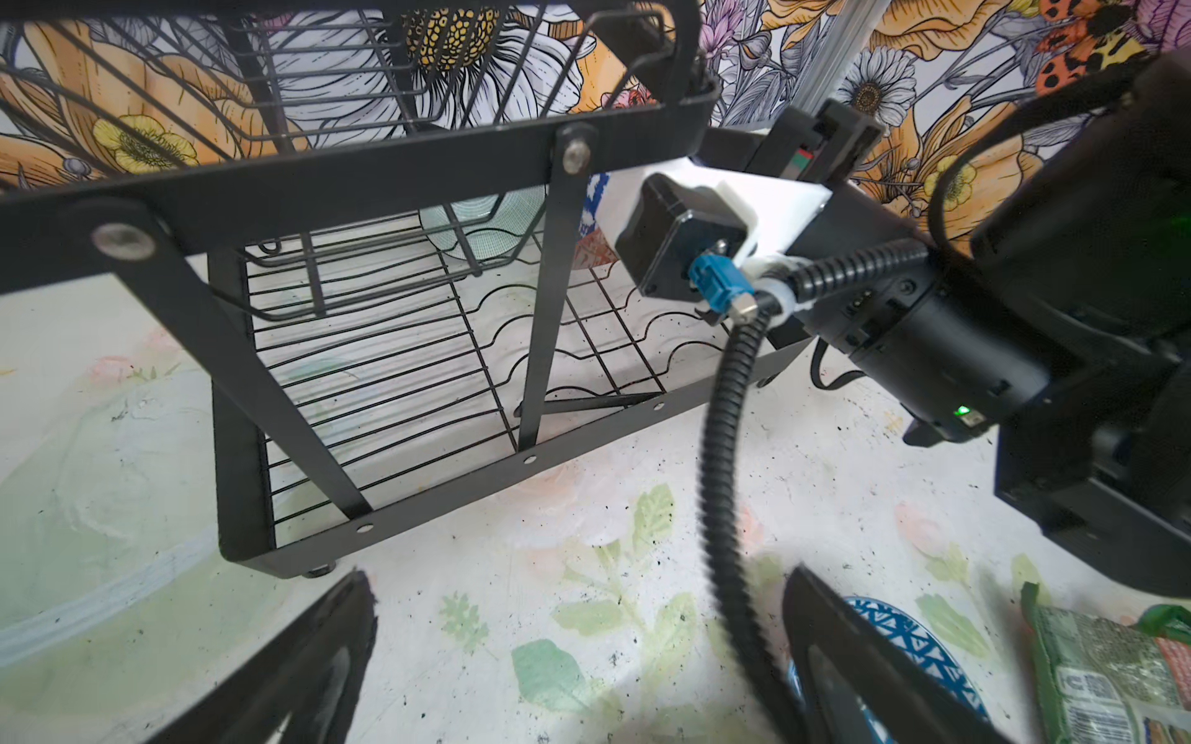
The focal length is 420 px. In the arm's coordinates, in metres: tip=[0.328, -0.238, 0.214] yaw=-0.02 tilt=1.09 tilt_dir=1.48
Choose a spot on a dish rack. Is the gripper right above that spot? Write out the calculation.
Dish rack: at (370, 156)
Going straight down, the gripper lands at: (529, 650)
Offset right in the image ≈ -0.052 m
Offset up in the image ≈ 0.072 m
Image right, in the arm's axes = (cos(yaw), sin(yaw)) = (cos(-0.02), sin(-0.02)) = (1.000, -0.020)
Image up, in the arm's axes = (-sin(yaw), cos(yaw)) = (0.020, 1.000)
Move = offset right × image right + offset up × image up = -0.052 × (1.000, -0.020) + 0.072 × (0.020, 1.000) = (-0.051, 0.073) m
Goal = tip + move = (0.328, -0.238) + (-0.051, 0.073) = (0.277, -0.165) m
Length of the move = √((-0.051)² + 0.073²) = 0.089 m
Lined up (within 0.02 m)? 0.089 ≥ 0.02, so no
